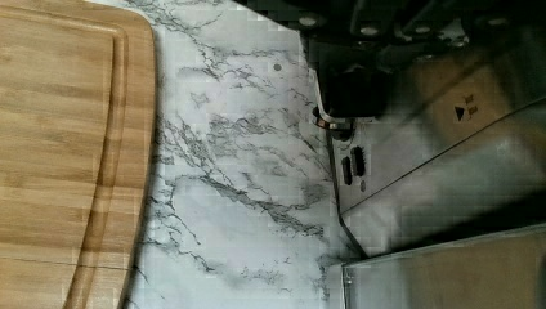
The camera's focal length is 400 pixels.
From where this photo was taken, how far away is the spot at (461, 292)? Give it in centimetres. 12.6cm
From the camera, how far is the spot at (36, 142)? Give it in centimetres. 22.5cm
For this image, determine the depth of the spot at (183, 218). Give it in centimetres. 24.3cm
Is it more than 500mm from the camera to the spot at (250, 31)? no
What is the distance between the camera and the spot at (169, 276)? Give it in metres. 0.230m
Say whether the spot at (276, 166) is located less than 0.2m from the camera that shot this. no
